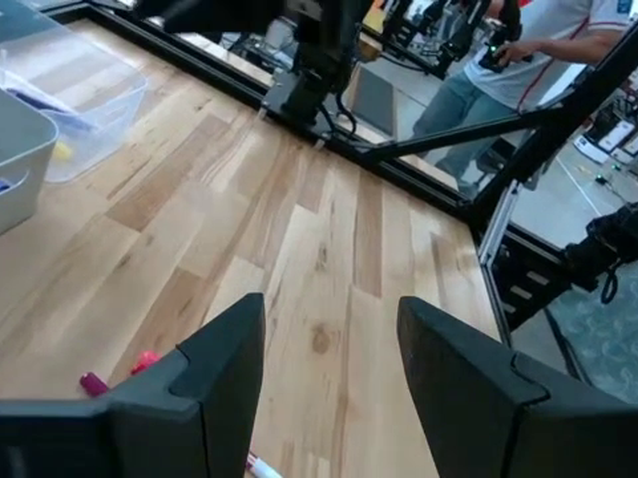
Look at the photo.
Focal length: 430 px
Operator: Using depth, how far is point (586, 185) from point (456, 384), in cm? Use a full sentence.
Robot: The distance of point (586, 185) from point (456, 384) is about 524.8 centimetres.
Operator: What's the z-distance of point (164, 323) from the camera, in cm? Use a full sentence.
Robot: In this image, the depth of point (164, 323) is roughly 34.5 centimetres.
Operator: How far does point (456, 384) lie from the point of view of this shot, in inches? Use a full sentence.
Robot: The camera sees point (456, 384) at a depth of 3.1 inches.
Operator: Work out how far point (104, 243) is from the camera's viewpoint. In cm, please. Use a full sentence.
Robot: In camera coordinates, point (104, 243) has a depth of 37.3 centimetres.
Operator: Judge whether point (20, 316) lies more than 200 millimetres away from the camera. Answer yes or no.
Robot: Yes
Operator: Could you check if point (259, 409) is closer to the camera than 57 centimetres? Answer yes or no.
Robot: Yes
